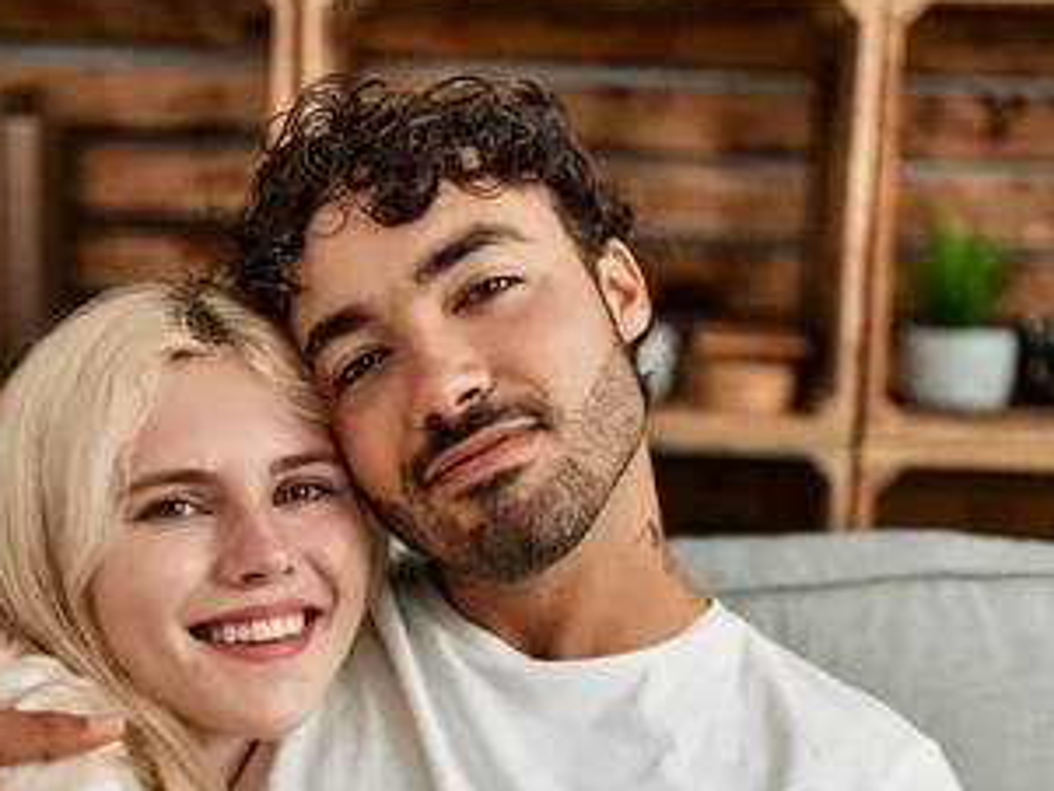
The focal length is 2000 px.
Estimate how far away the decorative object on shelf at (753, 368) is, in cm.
206.1
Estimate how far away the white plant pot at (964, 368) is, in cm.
208.4
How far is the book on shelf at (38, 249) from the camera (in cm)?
211.9
